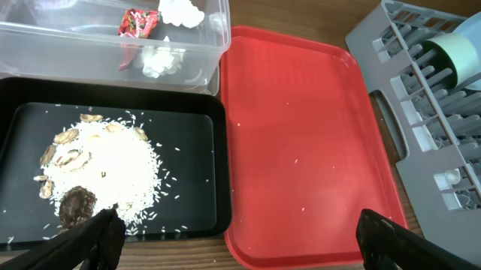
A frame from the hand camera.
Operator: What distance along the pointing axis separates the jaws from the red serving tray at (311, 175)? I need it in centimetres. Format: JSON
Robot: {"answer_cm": 24.5}
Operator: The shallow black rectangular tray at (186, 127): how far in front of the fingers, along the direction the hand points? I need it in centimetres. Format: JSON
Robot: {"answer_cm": 25.2}
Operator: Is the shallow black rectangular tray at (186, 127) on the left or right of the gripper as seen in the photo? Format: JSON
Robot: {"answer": "left"}
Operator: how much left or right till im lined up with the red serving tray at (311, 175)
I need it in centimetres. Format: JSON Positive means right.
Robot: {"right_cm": 11.1}
